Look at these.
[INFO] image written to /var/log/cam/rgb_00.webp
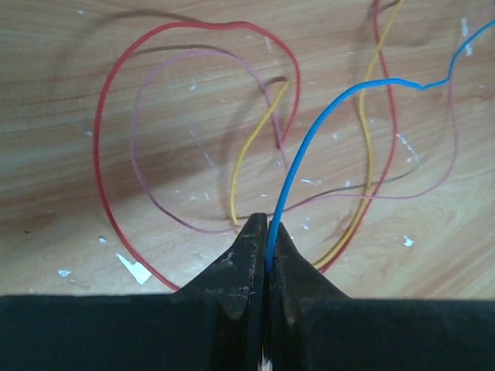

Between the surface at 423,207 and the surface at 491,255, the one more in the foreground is the surface at 423,207.
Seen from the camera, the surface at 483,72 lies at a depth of 28 centimeters.
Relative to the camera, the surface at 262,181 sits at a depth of 19 centimeters.
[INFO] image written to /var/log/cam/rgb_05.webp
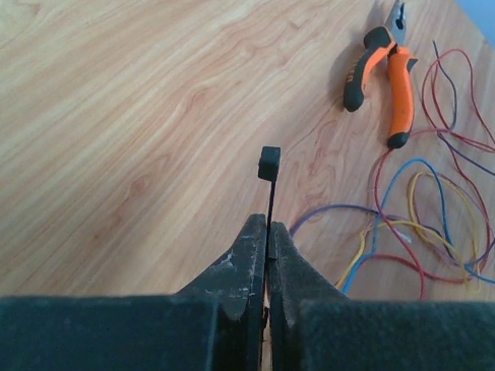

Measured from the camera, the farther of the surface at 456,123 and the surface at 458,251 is the surface at 456,123.
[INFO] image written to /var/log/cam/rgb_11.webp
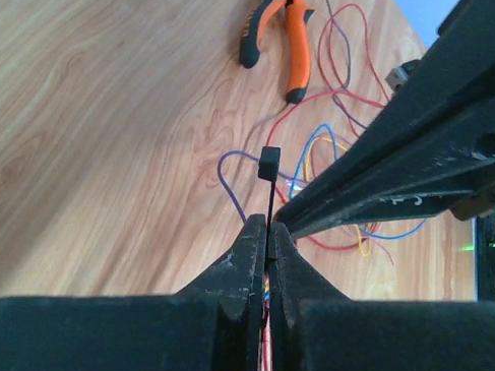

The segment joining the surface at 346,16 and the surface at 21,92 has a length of 34 centimeters.
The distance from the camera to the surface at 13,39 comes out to 18 centimeters.
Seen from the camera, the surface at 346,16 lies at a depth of 41 centimeters.
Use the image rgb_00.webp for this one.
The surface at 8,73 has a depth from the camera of 14 centimeters.
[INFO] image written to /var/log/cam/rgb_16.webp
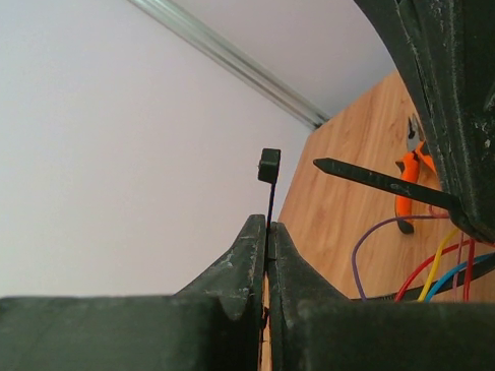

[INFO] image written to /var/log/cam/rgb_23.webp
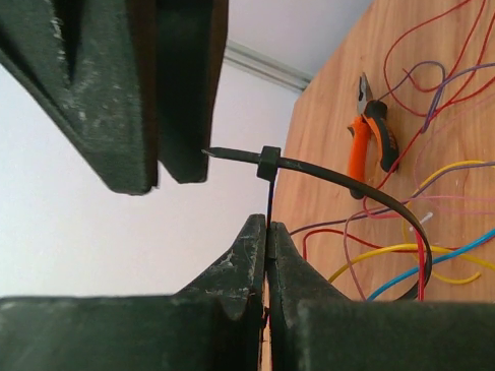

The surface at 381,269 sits 32 centimeters from the camera.
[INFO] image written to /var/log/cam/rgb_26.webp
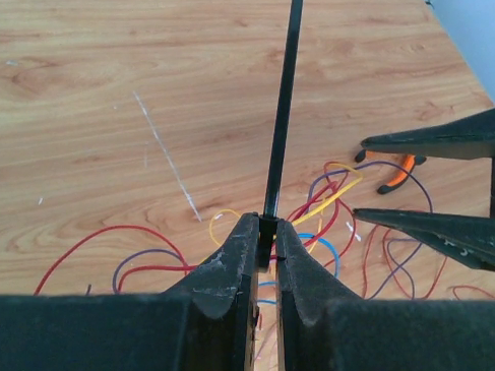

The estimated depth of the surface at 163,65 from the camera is 48 centimeters.
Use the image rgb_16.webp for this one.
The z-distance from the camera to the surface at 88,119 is 64 centimeters.
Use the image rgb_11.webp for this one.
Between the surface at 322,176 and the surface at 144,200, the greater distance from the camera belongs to the surface at 144,200.
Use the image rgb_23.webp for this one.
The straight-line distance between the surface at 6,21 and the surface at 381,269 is 30 centimeters.
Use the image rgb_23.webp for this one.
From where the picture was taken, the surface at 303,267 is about 10 centimeters away.
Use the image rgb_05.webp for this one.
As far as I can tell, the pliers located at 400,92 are 31 centimeters from the camera.
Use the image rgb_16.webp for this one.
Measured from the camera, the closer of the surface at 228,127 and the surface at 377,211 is the surface at 377,211.
